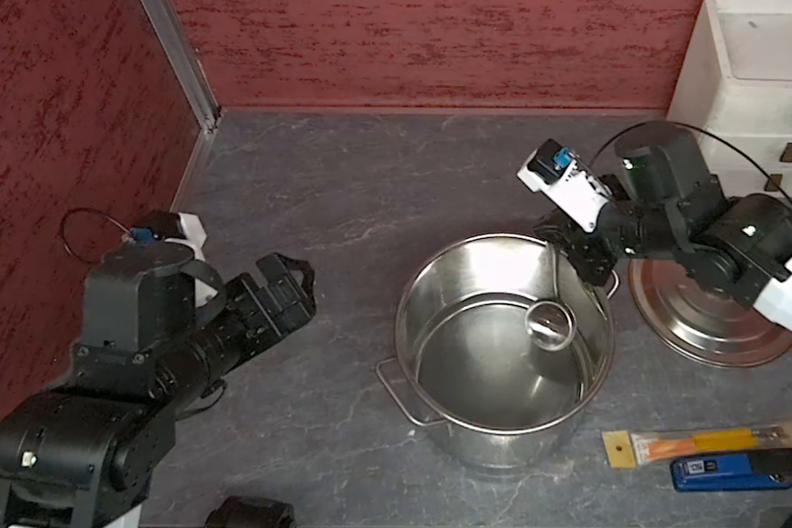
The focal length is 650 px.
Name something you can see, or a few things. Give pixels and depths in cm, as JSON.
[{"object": "long metal spoon", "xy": [345, 380], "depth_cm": 90.5}, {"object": "blue box cutter", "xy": [751, 468], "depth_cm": 78.8}, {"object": "orange packaged tool", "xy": [625, 450], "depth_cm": 83.7}]
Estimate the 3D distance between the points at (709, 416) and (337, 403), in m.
0.50
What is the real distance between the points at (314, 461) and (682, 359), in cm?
52.2
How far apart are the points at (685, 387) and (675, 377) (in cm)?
1.8
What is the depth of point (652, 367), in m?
0.92
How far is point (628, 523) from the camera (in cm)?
79.3
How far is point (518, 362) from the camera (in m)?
0.95
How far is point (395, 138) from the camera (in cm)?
120.6
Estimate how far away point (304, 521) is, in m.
0.79
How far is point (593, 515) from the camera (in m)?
0.80
